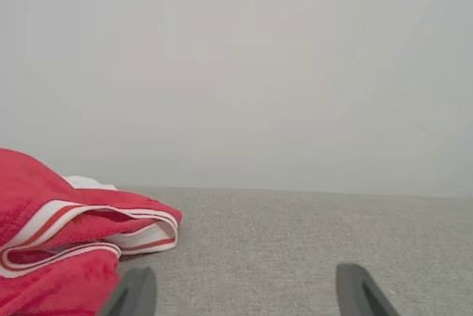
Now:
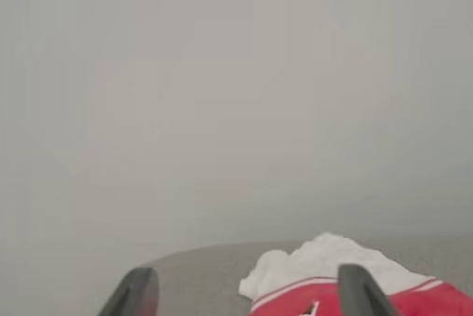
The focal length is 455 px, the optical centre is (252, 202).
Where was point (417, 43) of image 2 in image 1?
[167, 22]
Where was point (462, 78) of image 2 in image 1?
[208, 59]
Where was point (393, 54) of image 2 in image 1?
[148, 30]
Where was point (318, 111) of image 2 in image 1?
[83, 77]
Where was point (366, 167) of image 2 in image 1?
[133, 137]
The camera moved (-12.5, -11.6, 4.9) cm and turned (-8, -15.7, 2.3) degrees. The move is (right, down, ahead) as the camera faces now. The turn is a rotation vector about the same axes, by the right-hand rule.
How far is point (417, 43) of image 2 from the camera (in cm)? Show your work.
Match in image 1: (167, 22)
Lens distortion: small
With the camera's turn undone = (167, 22) rotated by (8, 15.7, -2.3) degrees = (283, -52)
Shift in x = 283 - 417 = -134 px
Pixels from centre = 283 - 252 = 31 px
Depth = (focal length * move right - pixels from centre * move ahead) / shift = (455 * (-12.5) - 31 * 4.9) / (-134) = (-5687.5 - 151.9) / (-134) = -5839.4 / (-134) = 43.6 cm
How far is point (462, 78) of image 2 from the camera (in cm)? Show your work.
Match in image 1: (208, 59)
Lens distortion: small
With the camera's turn undone = (208, 59) rotated by (8, 15.7, -2.3) degrees = (327, -17)
Shift in x = 327 - 462 = -135 px
Pixels from centre = 327 - 252 = 75 px
Depth = (focal length * move right - pixels from centre * move ahead) / shift = (455 * (-12.5) - 75 * 4.9) / (-135) = (-5687.5 - 367.5) / (-135) = -6055 / (-135) = 44.9 cm
